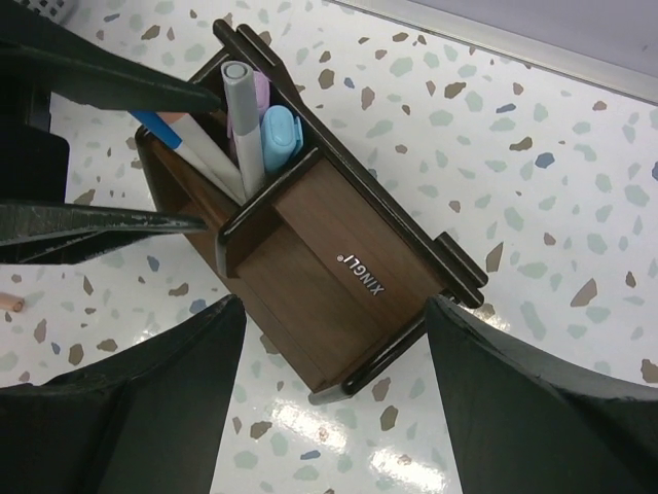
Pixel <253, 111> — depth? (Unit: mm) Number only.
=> 180
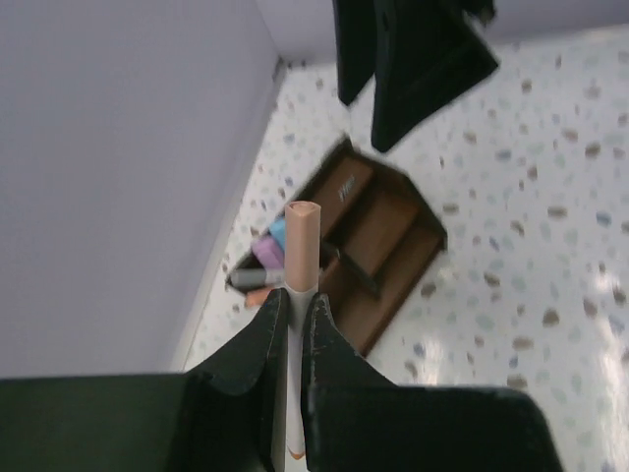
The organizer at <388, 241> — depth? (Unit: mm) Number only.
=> 402
